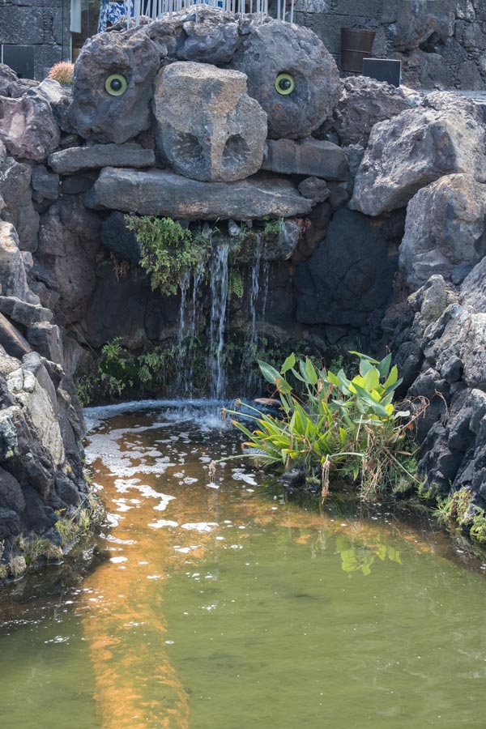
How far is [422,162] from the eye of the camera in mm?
10758

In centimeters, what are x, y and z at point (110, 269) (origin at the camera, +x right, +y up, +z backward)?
(-160, 115, -1173)

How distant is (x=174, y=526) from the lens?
7.67 m

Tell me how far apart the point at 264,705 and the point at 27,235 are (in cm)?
745

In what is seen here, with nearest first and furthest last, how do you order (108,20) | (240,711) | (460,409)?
(240,711) < (460,409) < (108,20)

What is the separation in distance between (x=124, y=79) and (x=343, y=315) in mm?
3833

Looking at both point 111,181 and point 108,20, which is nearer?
point 111,181

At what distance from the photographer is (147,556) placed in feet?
23.1

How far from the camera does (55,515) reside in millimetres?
6910

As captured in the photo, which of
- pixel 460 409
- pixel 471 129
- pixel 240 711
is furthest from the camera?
pixel 471 129

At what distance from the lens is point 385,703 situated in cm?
502

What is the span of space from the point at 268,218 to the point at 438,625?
6542 mm

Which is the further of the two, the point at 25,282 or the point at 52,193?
the point at 52,193

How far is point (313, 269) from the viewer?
1204 cm

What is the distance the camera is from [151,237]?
1118cm

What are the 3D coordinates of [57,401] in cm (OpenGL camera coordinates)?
(-152, -30, -796)

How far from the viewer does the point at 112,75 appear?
11.1 metres

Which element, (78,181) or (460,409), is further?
(78,181)

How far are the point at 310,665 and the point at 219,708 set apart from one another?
694 millimetres

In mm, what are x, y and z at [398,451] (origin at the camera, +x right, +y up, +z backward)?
(1376, -768, -8578)

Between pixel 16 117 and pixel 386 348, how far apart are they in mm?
5008

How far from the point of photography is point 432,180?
10812 millimetres

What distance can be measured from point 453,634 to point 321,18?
14.8 m
